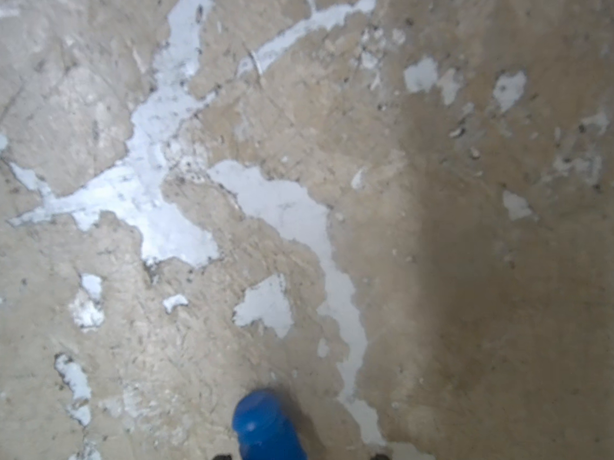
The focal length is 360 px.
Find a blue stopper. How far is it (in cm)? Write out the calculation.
Location: (274, 455)
Edge pixels: (240, 451), (296, 431)
Span in pixels = sqrt((296 - 240)^2 + (451 - 431)^2) = 59 px
Physical span ≈ 1.5 cm
Depth = focal length * physical span / span in pixels = 360 * 1.5 / 59 = 9.2 cm
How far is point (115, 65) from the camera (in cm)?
8.2
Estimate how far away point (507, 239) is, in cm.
9.6
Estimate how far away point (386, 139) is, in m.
0.089
